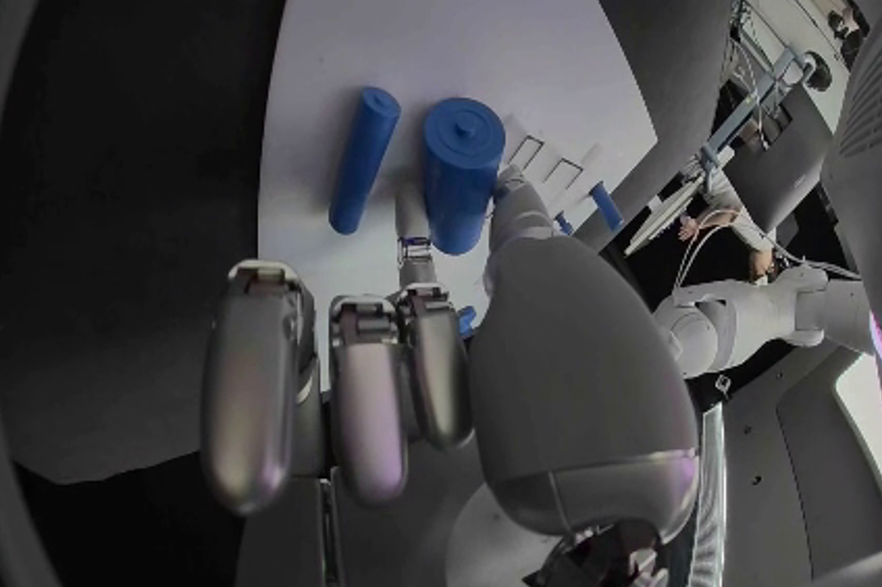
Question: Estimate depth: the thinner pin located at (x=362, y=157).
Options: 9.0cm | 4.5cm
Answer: 9.0cm

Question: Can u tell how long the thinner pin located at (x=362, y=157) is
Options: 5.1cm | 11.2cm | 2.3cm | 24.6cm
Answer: 5.1cm

